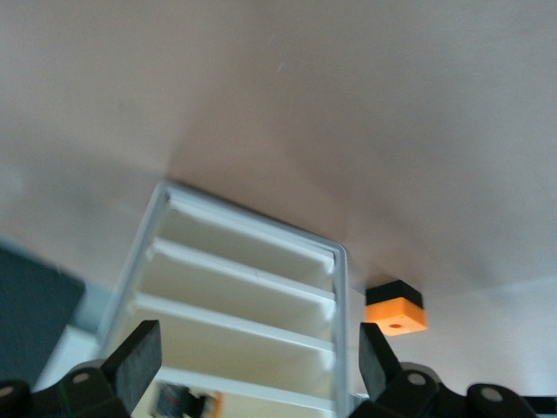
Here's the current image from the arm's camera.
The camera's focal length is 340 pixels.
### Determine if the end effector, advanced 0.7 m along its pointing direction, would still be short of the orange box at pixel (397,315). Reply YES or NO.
NO

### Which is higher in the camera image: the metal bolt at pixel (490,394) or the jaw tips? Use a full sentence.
The jaw tips are higher in the camera image.

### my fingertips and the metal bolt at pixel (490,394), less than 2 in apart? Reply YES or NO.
NO

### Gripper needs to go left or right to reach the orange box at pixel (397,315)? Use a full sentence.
Measured against the claw, the orange box at pixel (397,315) lies right.

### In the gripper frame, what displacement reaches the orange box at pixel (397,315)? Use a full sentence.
In the end effector's own frame, reaching the orange box at pixel (397,315) takes a move of 0.200 m right, 0.139 m down and 0.375 m forward.

